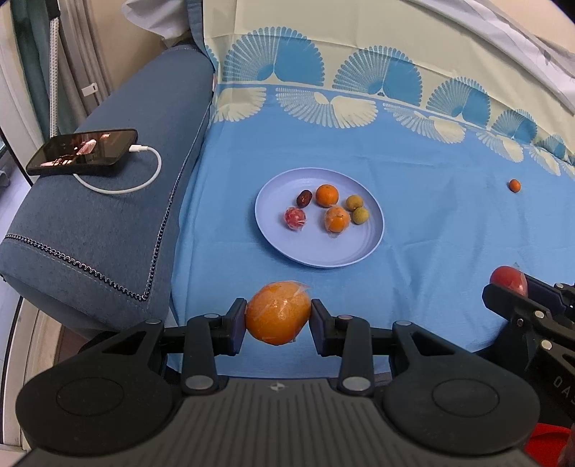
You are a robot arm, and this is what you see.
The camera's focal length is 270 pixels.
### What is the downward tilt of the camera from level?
54°

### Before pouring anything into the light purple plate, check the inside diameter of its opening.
0.187 m

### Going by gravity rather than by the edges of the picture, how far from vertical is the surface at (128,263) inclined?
18°

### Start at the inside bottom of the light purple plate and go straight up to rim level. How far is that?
0.020 m

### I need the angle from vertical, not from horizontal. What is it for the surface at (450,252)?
90°

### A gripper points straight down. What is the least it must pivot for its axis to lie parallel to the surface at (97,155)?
81°

